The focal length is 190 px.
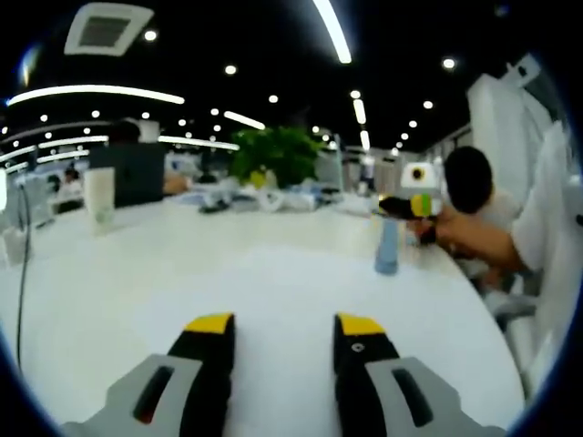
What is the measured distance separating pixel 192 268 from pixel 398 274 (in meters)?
0.24

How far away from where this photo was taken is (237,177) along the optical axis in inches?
24.75

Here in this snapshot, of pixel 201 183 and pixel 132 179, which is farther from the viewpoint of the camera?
pixel 201 183

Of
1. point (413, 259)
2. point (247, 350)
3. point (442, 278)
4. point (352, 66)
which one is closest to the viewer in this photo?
point (247, 350)

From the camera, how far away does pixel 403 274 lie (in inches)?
8.09

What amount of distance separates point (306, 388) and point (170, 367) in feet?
0.23

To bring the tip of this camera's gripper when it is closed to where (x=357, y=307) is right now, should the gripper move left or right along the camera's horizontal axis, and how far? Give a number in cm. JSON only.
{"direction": "right", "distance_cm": 6.1}

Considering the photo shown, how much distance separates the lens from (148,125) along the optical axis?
13.933 ft

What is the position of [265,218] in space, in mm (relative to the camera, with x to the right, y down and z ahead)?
(-56, -15, 454)

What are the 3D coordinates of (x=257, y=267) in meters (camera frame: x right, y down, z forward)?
(-0.037, 0.048, 0.217)

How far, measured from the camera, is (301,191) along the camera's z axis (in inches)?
23.23

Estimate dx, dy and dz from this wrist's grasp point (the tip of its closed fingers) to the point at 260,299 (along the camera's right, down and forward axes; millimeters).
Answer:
(-23, 14, 33)

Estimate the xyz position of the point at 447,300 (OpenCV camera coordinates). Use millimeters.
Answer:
(167, 79, 142)

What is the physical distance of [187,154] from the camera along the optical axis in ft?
16.92

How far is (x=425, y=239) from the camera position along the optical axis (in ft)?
1.00

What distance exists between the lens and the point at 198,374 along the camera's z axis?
0.05m

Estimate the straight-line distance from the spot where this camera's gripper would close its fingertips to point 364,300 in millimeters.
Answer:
81

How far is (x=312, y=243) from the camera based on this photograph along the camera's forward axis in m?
0.31

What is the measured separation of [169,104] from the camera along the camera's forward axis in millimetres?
3633

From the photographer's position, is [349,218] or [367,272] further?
[349,218]

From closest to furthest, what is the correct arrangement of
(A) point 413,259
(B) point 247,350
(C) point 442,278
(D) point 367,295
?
(B) point 247,350
(D) point 367,295
(C) point 442,278
(A) point 413,259

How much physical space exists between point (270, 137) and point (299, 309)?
0.52 m

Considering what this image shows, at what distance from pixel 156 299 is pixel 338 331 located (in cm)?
15.0

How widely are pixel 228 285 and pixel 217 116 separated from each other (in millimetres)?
6037

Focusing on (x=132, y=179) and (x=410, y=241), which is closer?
(x=410, y=241)

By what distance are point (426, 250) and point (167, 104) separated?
19.040ft

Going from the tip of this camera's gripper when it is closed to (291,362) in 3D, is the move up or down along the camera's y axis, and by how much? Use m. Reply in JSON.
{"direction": "down", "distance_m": 0.032}
